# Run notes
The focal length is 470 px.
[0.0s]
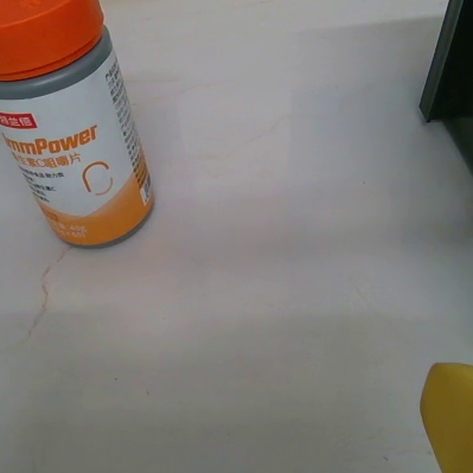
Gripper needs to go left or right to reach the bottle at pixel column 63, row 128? Left
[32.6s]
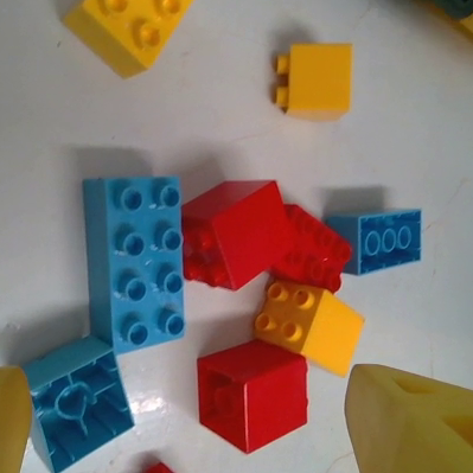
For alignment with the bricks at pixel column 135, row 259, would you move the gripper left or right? Left
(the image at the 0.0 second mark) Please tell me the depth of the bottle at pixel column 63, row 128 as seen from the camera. Roughly 16.6 cm
